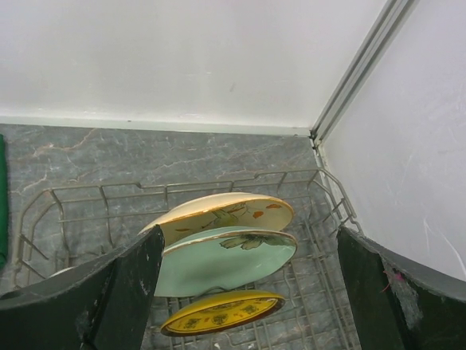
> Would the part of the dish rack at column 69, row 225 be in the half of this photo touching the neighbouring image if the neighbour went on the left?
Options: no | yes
yes
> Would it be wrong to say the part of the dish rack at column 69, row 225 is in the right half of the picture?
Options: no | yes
yes
